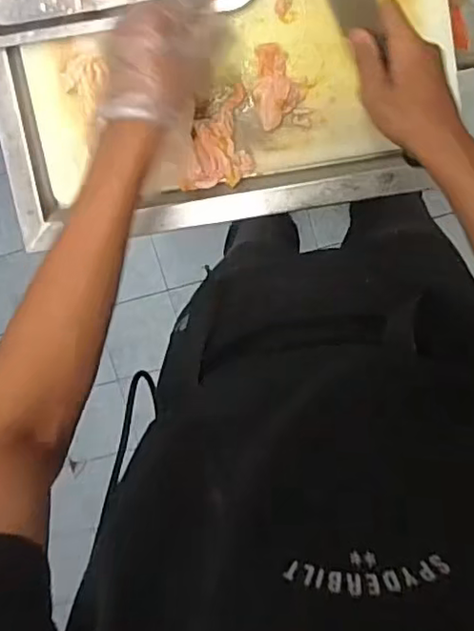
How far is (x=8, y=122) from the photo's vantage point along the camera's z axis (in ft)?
2.032

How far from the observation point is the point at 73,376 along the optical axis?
450 mm

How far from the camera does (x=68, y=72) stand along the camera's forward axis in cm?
57.9

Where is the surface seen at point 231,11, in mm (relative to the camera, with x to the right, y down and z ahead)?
(-6, -304, 553)

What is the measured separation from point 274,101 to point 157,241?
0.967 m

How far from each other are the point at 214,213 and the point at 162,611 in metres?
0.434

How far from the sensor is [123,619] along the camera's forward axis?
275 mm

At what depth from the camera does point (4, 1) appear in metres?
0.572

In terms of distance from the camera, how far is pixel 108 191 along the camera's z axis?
445 mm

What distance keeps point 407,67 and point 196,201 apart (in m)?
0.274

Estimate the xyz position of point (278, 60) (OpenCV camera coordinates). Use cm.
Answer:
(4.3, -26.8, 58.7)

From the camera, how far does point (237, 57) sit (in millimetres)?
592

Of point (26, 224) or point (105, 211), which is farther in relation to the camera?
point (26, 224)

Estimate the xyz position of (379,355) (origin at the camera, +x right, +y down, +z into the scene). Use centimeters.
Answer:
(10.2, 2.4, 44.1)

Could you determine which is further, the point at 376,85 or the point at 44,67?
the point at 44,67

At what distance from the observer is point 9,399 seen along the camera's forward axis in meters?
0.415

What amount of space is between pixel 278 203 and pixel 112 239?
23.8 cm

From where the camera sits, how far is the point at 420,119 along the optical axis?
17.52 inches

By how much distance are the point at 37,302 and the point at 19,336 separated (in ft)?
0.084

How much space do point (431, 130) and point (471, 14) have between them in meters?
0.516
